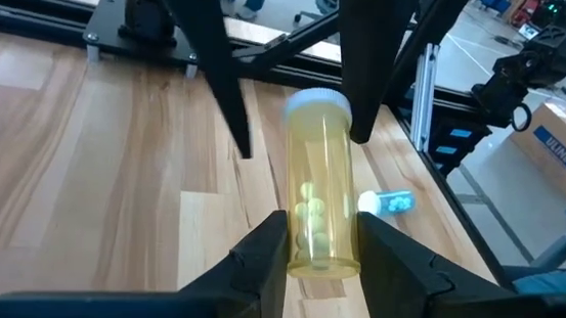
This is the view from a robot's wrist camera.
**Question:** The yellow bottle at x=319, y=178 — depth in mm?
**Answer:** 106 millimeters

**Question:** How far back from the lens is point x=167, y=90 in mm?
**Answer:** 385 millimeters

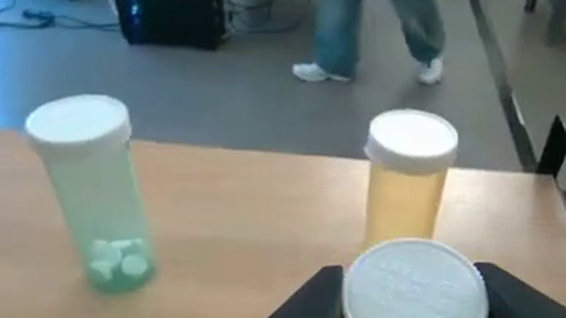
**Question:** Point x=120, y=210 — depth in mm?
**Answer:** 171 millimeters

**Question:** How far back from the lens is the cap at x=414, y=295 in mm?
**Answer:** 89 millimeters

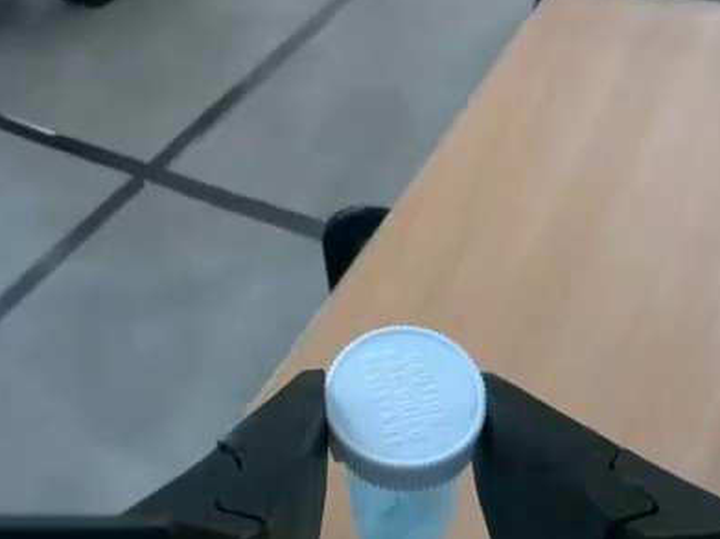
**Question:** Point x=597, y=8 — depth in mm?
**Answer:** 342 millimeters

**Question:** How far back from the lens is point x=457, y=319 in mm?
**Answer:** 209 millimeters

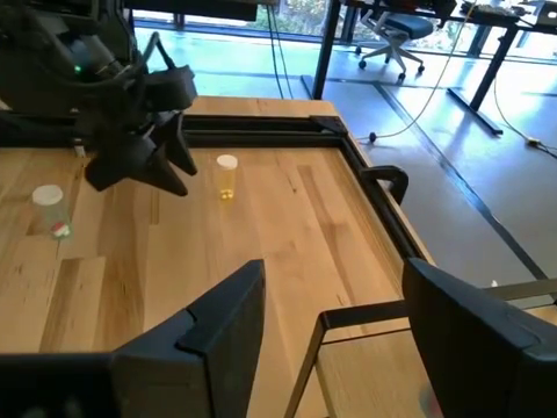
**Question:** The small yellow bottle at x=226, y=174 — depth in mm?
**Answer:** 510 millimeters

**Question:** How far back from the lens is point x=404, y=127 in mm?
**Answer:** 2632 millimeters

